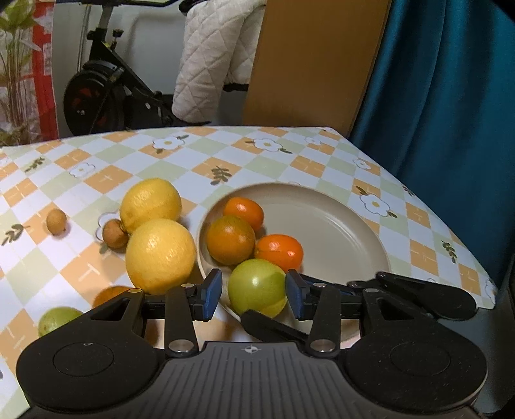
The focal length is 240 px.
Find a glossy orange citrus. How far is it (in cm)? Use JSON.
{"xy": [283, 250], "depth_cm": 19.8}
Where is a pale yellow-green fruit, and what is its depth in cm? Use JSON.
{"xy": [153, 198], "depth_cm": 20.2}
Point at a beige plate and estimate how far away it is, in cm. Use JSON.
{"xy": [342, 249], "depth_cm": 25.4}
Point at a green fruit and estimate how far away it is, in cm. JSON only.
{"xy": [256, 282], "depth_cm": 15.8}
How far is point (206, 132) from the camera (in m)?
0.438
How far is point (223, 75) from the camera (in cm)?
69.4
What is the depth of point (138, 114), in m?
0.990
